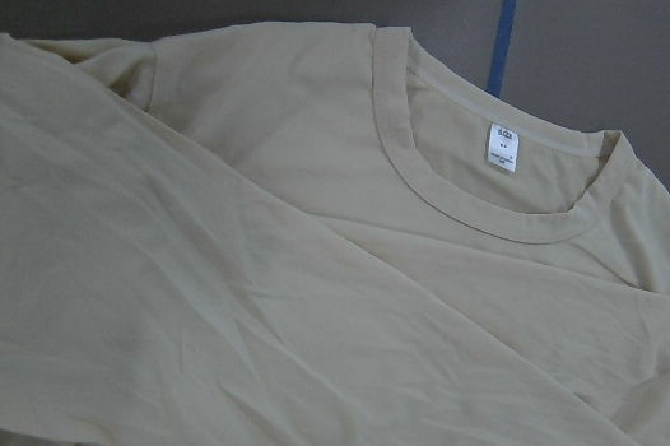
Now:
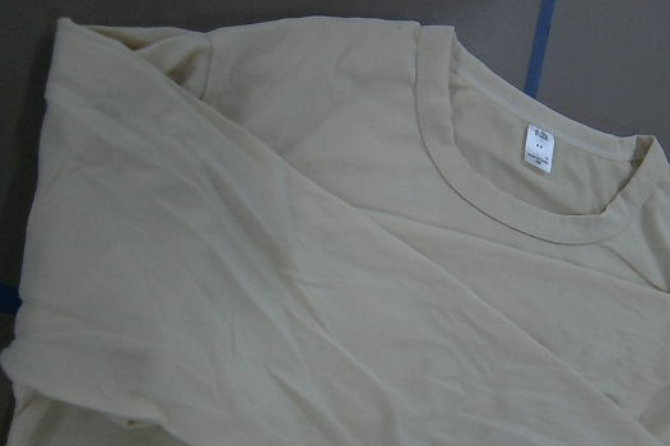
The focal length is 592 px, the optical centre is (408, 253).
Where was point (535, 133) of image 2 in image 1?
[499, 132]
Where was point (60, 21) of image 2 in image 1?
out of view
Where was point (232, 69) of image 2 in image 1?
[177, 78]
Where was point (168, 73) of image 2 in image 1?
[111, 85]
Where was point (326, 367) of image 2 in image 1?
[284, 380]
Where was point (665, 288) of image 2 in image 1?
[637, 284]
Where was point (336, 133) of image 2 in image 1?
[289, 140]
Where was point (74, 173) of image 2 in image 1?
[11, 192]
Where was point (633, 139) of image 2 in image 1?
[600, 135]
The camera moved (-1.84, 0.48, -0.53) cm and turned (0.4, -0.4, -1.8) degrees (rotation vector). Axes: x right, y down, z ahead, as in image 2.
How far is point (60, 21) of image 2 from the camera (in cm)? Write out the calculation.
In image 1: out of view, so can't triangulate
Depth by eye ≈ 23.5 cm
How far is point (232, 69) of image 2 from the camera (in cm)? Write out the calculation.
In image 1: (177, 78)
Lens distortion: small
Without the rotation = (177, 78) rotated by (-0.4, 0.4, 1.8) degrees = (188, 76)
Shift in x = 188 − 232 = -44 px
Pixels from centre = 188 − 408 = -220 px
Depth = (focal length × move right − pixels from centre × move ahead) / shift = (592 × (-1.84) − (-220) × (-0.53)) / (-44) = (-1089.28 − 116.6) / (-44) = -1205.88 / (-44) = 27.4 cm
